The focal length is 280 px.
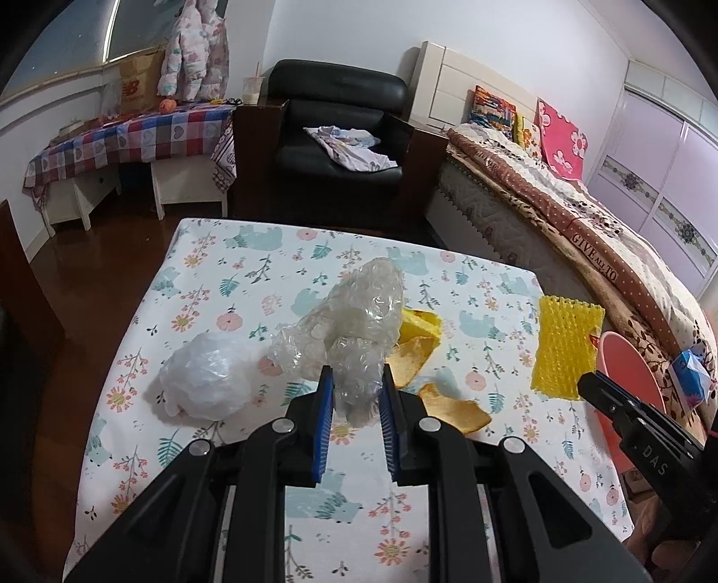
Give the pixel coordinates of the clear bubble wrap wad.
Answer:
(355, 322)

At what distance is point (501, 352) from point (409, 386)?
125mm

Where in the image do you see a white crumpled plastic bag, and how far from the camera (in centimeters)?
[204,382], 13.7 centimeters

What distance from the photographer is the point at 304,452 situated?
2.82 inches

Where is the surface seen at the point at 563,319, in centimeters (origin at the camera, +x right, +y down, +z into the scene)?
(16.0, 1.1, 17.1)

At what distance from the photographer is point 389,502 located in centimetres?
14.9

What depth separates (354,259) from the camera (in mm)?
316

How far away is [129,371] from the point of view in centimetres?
15.8

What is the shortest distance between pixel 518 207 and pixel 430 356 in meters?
0.76

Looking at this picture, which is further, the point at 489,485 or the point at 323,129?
the point at 323,129

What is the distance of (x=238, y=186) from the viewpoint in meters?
1.01

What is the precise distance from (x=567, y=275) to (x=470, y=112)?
1434mm

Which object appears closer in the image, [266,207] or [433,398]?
[433,398]

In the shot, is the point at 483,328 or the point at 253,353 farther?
the point at 483,328

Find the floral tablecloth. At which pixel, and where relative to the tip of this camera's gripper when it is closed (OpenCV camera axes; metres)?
(215, 270), offset (-0.147, -0.071, 0.129)

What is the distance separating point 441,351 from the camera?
9.98 inches

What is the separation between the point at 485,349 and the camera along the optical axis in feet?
0.88

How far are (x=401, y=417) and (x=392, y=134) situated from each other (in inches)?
55.58

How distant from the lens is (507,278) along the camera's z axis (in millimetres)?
366

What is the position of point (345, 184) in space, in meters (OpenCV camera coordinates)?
(-0.049, -0.494, 1.057)
